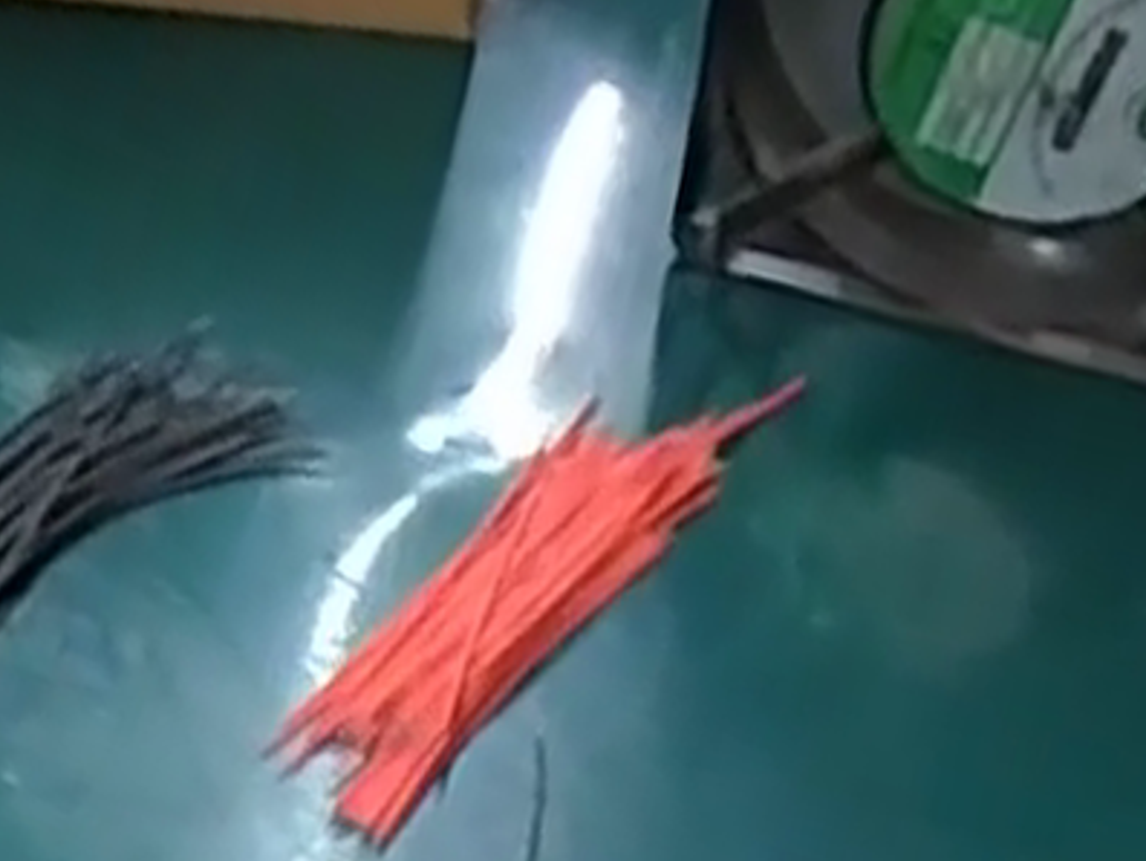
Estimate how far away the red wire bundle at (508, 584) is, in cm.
39.2
